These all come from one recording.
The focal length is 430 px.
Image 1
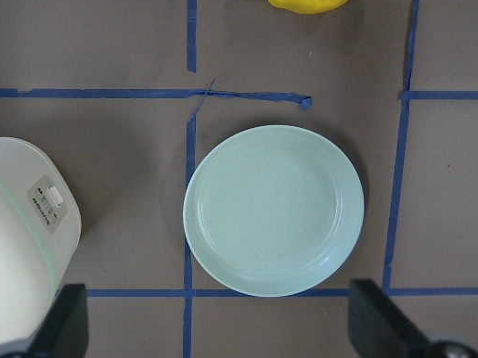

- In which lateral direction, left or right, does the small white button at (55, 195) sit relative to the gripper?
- left
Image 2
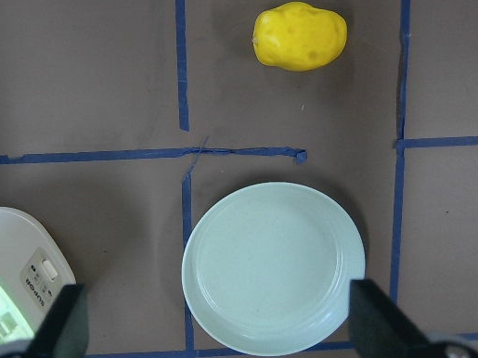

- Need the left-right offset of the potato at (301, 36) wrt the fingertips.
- 9.7cm to the right
